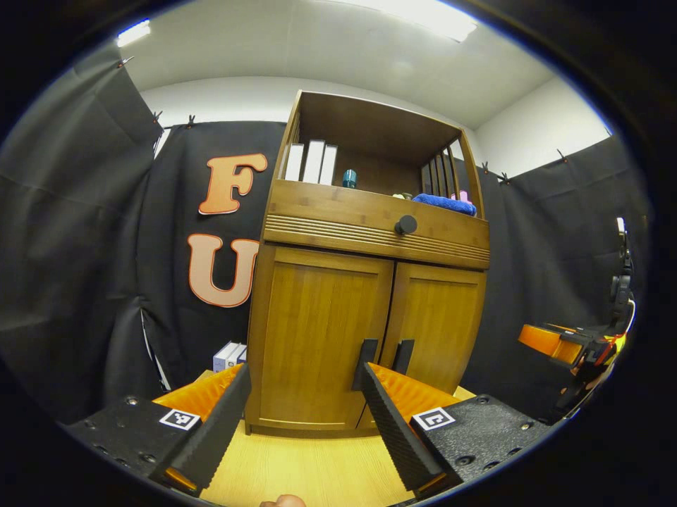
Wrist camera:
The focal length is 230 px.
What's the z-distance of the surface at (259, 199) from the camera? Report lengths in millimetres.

817 millimetres.

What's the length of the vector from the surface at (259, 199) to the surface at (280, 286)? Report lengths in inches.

21.4 inches.

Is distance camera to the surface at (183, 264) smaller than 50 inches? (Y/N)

Y.

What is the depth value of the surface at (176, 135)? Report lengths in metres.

0.765 metres.

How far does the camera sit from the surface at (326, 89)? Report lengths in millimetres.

1223 millimetres.

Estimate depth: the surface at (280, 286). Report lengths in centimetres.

41.8 centimetres.

